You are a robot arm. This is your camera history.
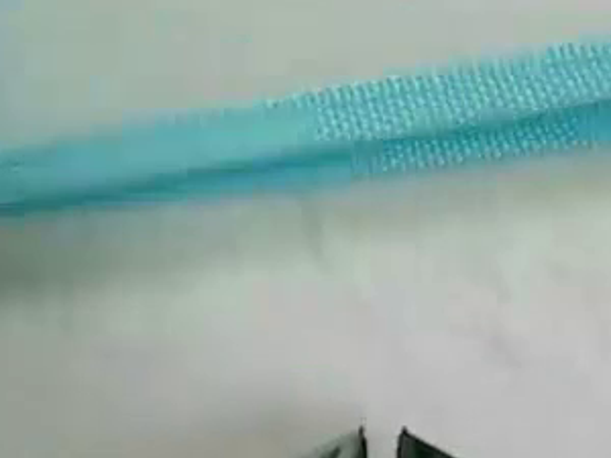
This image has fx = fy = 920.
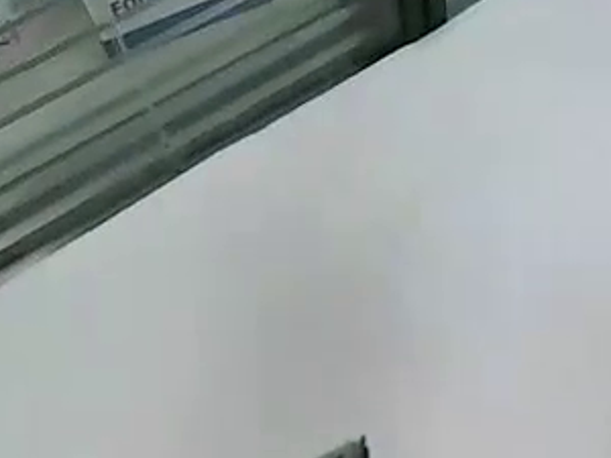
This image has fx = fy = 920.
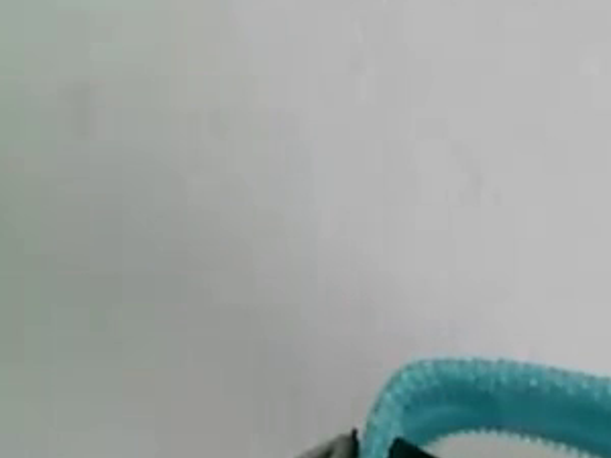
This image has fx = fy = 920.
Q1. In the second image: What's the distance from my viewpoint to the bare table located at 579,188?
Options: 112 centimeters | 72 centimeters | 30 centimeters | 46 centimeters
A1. 46 centimeters

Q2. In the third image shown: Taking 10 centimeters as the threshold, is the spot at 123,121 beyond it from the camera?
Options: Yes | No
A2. Yes

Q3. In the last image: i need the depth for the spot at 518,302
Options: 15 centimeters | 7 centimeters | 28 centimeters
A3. 28 centimeters

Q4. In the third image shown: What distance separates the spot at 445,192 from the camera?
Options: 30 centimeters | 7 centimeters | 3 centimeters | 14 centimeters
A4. 30 centimeters

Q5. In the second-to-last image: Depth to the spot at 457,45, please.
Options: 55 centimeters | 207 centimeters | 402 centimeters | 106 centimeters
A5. 55 centimeters

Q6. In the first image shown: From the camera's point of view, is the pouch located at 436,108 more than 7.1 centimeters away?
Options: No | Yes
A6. Yes

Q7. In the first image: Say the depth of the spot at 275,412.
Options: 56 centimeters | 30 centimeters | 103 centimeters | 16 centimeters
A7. 16 centimeters

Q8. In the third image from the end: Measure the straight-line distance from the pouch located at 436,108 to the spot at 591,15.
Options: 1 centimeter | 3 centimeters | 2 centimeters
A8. 3 centimeters

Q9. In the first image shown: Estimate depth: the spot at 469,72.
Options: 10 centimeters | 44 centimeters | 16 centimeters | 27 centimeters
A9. 16 centimeters

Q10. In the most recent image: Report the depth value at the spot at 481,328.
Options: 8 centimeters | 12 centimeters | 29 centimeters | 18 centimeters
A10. 29 centimeters

